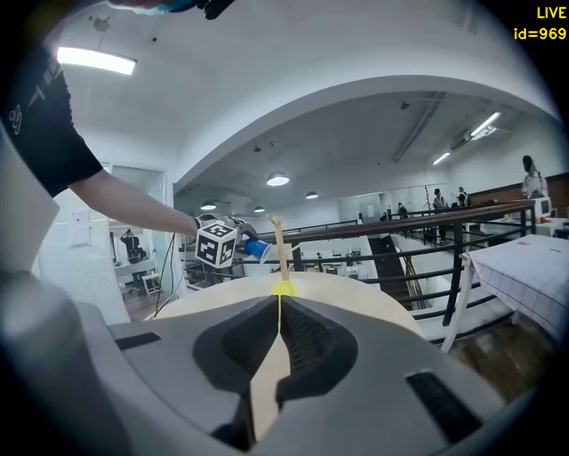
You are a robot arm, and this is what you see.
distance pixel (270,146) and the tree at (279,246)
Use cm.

351

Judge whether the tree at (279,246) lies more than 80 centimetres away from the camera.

No

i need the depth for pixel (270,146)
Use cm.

315

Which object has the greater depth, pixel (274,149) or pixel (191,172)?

pixel (274,149)

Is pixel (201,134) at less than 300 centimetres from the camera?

Yes

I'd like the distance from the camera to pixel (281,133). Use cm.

269

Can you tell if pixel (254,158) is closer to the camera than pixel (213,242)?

No

